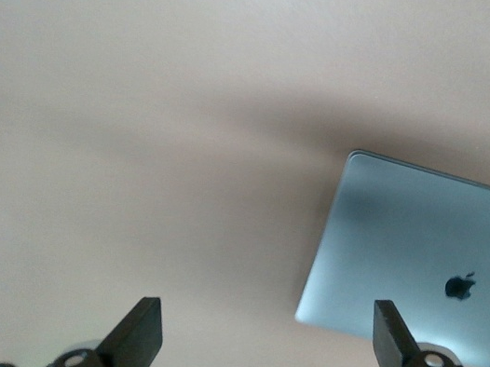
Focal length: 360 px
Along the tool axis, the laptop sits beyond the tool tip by 205 mm.
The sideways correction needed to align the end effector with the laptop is 180 mm to the right.
